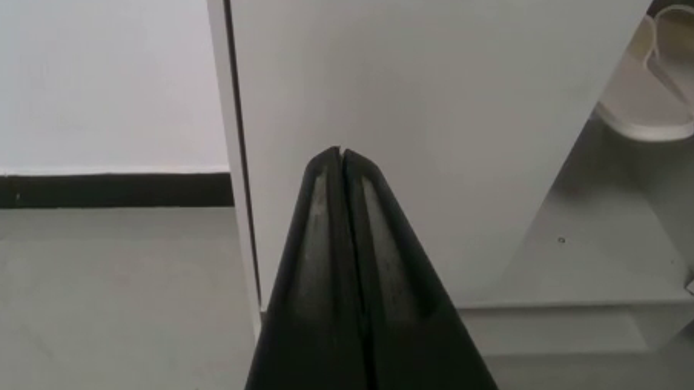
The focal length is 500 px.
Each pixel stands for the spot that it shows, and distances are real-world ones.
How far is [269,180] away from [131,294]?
16.53 inches

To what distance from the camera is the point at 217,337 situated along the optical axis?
2.149ft

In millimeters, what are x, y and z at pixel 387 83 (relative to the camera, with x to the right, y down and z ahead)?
(24, -71, 323)

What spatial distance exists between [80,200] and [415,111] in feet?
2.03

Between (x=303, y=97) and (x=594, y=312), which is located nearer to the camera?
(x=303, y=97)

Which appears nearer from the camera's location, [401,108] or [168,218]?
[401,108]

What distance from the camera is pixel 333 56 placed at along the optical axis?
302 millimetres

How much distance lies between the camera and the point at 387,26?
293 mm

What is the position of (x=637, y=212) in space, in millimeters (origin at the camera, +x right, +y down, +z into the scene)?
(357, 21, 662)

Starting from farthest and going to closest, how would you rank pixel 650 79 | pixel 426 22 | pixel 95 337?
pixel 95 337, pixel 650 79, pixel 426 22

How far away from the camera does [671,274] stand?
607 mm

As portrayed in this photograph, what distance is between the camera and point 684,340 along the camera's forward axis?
0.72m

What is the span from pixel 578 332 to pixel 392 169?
44.7 cm

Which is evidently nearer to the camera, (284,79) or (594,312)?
(284,79)

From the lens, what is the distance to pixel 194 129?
681 millimetres

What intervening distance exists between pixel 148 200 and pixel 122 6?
0.31 meters

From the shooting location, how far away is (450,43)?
307mm

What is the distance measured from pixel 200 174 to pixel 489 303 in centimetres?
43.4

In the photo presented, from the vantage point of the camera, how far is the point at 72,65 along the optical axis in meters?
0.59

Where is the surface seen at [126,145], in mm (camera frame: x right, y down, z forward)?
(-314, -71, 691)

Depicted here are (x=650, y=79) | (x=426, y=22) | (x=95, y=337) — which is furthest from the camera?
(x=95, y=337)

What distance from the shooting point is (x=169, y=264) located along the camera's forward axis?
2.347ft

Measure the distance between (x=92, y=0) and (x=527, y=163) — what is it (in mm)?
483
